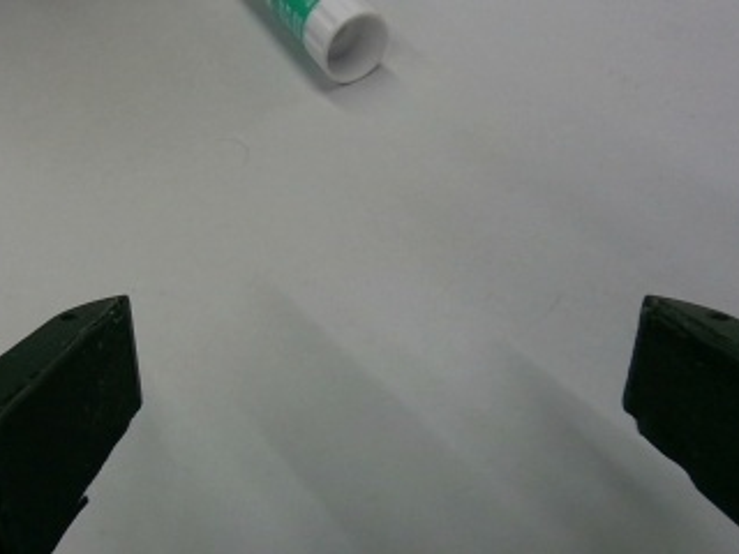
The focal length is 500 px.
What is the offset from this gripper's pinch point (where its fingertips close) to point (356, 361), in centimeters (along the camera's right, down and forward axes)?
(-0.4, 1.5, 1.4)

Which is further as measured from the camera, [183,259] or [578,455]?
[183,259]

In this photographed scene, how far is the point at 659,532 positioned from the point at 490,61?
150mm

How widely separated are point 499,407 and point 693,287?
0.201ft

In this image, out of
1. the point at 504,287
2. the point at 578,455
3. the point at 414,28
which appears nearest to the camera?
the point at 578,455

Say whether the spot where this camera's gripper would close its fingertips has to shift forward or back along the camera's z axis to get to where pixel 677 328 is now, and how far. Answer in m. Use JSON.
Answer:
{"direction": "back", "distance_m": 0.034}

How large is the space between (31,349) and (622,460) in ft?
0.38

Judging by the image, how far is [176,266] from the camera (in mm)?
143

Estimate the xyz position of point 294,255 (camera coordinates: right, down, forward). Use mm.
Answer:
(-22, -6, 143)

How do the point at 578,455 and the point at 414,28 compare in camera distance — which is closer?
the point at 578,455

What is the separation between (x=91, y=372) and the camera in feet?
0.24

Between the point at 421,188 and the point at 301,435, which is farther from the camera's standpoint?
the point at 421,188

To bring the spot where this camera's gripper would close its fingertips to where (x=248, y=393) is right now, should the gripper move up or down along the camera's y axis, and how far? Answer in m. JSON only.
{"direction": "down", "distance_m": 0.023}

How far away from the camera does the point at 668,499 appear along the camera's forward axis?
110 millimetres

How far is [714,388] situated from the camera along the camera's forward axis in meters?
0.07

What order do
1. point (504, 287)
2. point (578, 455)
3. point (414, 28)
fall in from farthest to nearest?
point (414, 28) → point (504, 287) → point (578, 455)

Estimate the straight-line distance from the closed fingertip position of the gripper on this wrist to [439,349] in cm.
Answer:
2.6

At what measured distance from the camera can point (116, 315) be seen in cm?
8.0

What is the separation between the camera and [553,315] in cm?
13.2

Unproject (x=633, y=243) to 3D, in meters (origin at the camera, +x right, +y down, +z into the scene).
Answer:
(0.072, -0.009, 0.141)

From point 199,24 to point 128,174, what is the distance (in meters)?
0.08

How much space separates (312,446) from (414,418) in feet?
0.08

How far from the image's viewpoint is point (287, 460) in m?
0.12

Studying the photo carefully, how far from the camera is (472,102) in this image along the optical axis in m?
0.17

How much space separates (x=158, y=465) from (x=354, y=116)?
122 mm

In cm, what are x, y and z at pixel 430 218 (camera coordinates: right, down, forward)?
(1.8, -1.7, 14.8)

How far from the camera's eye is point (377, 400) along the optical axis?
0.12 metres
